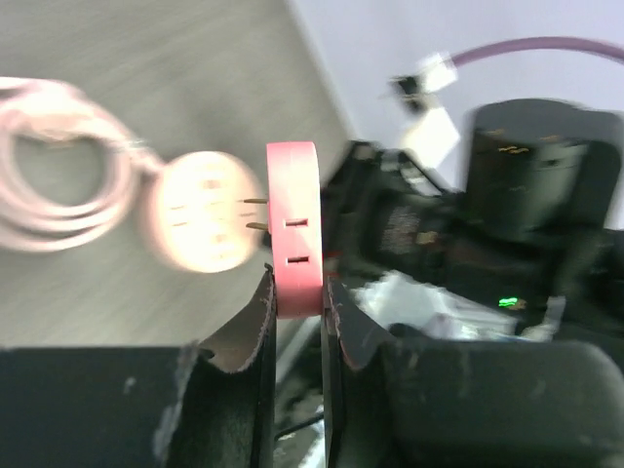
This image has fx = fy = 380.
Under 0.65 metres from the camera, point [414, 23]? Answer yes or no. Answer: yes
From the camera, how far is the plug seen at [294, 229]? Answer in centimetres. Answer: ~12.6 centimetres
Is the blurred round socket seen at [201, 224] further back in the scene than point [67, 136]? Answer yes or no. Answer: yes
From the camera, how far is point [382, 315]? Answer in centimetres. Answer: ~53.9 centimetres
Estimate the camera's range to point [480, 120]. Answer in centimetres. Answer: ~18.1 centimetres
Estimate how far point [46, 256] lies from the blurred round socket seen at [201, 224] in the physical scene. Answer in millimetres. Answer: ~107 millimetres
